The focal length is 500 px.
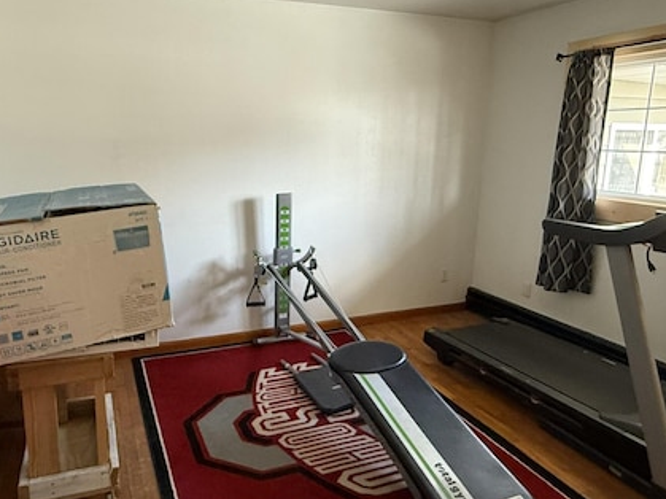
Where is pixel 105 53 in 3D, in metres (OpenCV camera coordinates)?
(-1.31, -1.13, 2.76)

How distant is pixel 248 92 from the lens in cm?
319

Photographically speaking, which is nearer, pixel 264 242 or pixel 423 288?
pixel 264 242

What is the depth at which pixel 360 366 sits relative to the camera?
2.23 m

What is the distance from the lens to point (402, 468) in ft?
6.11

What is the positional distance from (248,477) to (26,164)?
6.89 ft

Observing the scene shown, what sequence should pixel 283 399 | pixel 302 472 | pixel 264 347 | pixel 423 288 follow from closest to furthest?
pixel 302 472, pixel 283 399, pixel 264 347, pixel 423 288

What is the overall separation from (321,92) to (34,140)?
5.99 feet

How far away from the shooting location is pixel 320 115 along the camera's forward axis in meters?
3.45

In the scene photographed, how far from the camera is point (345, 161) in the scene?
3.61 meters

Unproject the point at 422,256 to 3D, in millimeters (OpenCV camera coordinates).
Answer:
(696, 56, 4075)

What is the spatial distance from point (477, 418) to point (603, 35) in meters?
2.37

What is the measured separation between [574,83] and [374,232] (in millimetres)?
1612

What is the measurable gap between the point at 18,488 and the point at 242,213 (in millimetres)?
2021

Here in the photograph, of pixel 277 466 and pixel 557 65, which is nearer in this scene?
pixel 277 466

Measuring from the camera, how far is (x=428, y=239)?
406cm

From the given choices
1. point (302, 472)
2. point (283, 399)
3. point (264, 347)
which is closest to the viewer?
point (302, 472)

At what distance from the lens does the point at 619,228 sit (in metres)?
2.01

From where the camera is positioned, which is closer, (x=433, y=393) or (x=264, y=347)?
(x=433, y=393)

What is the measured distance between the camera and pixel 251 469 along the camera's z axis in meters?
2.13

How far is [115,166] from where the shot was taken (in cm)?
292

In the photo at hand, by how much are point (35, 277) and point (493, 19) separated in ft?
12.0

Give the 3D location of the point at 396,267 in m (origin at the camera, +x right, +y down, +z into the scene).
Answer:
(0.48, 0.14, 3.99)
